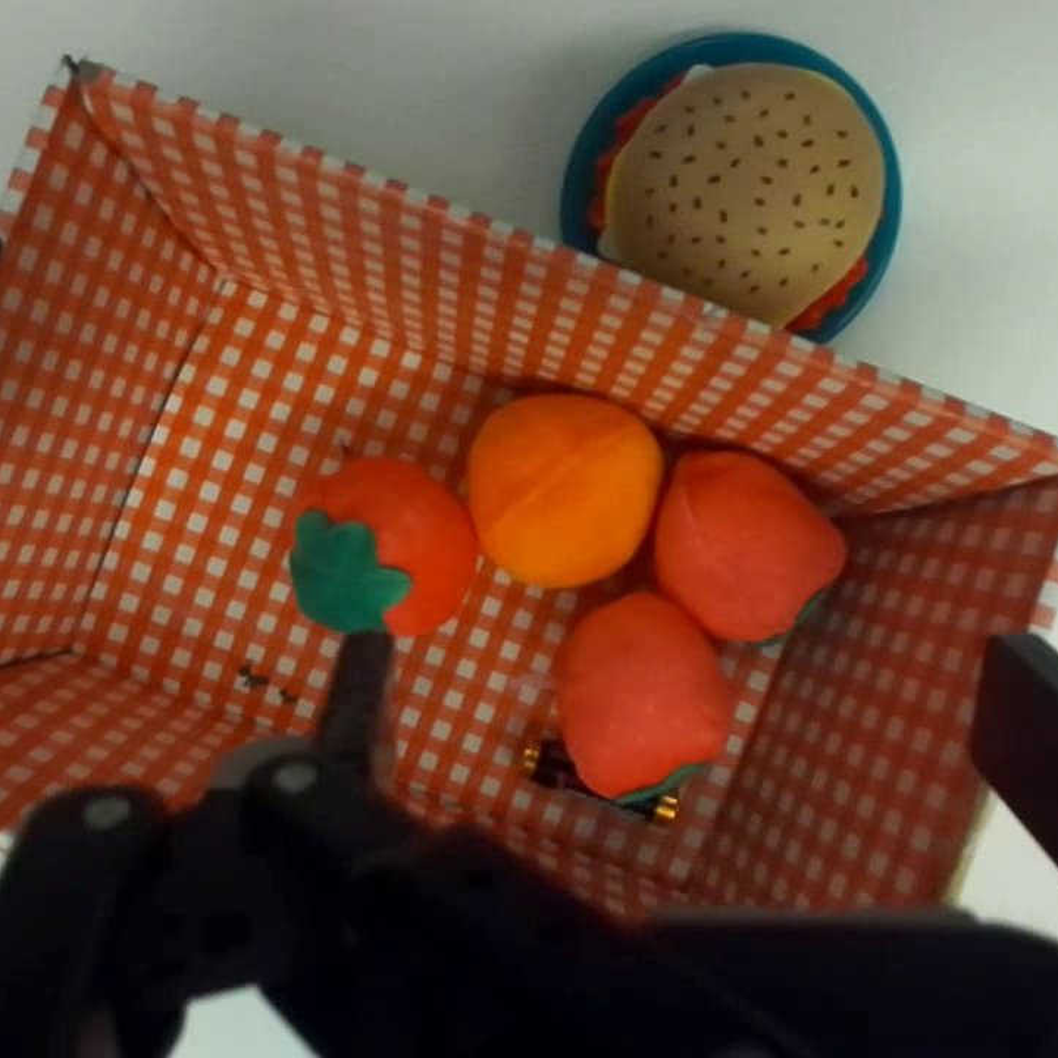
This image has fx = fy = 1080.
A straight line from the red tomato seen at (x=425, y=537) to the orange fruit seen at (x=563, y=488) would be 41 millimeters long.
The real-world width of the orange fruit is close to 55 millimeters.
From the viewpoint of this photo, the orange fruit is 301 millimeters away.
